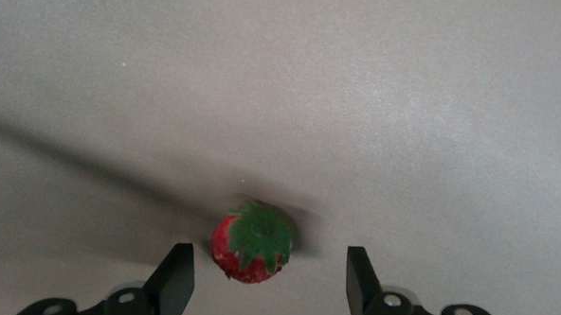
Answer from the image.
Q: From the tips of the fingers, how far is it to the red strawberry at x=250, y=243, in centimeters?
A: roughly 3.2 centimeters
